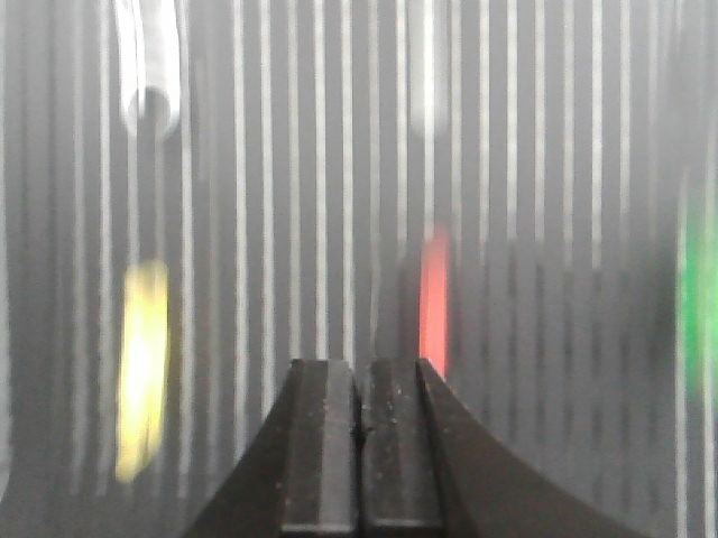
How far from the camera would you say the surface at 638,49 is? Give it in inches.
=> 13.3 inches
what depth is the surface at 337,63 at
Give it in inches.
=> 13.3 inches
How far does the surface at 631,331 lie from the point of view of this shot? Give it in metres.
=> 0.329 metres
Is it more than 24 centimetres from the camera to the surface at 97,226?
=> Yes
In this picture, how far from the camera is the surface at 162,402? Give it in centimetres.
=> 33.4 centimetres
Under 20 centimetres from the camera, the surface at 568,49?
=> No
